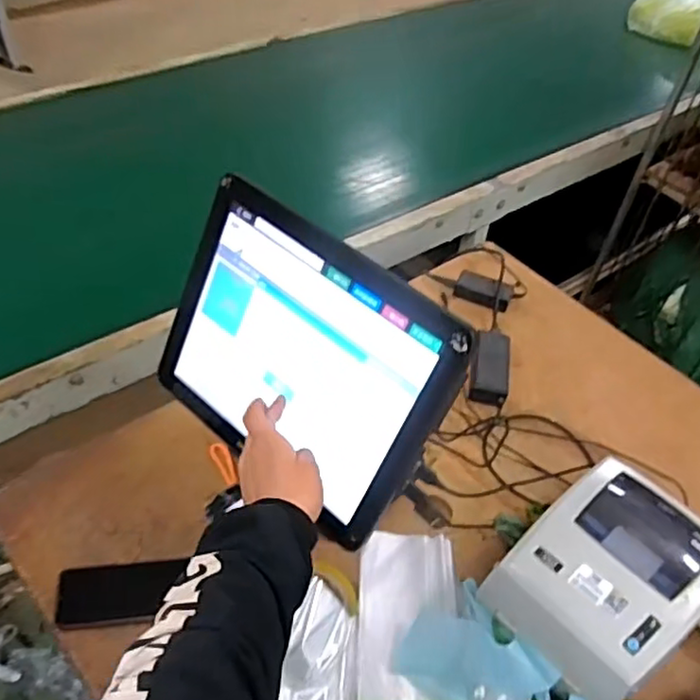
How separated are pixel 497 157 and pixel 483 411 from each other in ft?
5.613

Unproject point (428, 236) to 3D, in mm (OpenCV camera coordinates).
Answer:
(156, -216, 1347)

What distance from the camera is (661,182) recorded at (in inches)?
65.05

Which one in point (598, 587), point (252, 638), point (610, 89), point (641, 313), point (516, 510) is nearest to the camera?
point (252, 638)

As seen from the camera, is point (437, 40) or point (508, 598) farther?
point (437, 40)

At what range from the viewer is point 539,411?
1.018 metres

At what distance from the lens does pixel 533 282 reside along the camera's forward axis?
118.1 cm

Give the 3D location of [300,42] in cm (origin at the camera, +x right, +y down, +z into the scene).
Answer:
(-14.4, -88.5, 208.6)

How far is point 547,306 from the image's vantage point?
1.144m

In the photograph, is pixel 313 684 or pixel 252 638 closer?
pixel 252 638

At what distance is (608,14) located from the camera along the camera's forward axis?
2.185 meters

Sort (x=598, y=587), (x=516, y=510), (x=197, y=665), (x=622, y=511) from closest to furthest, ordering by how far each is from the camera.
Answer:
(x=197, y=665) → (x=598, y=587) → (x=622, y=511) → (x=516, y=510)

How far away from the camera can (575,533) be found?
2.230ft

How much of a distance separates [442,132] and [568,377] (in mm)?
1600

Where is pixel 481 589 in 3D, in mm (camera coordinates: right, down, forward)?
(148, 271, 713)

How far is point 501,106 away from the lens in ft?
7.905

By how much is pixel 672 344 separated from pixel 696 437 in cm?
89.1

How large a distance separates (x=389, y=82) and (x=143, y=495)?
72.33 inches

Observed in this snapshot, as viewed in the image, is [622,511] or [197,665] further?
[622,511]

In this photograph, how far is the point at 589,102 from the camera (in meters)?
2.295

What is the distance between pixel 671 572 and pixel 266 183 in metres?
1.773

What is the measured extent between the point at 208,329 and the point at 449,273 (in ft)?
1.811

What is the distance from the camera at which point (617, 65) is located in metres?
2.218
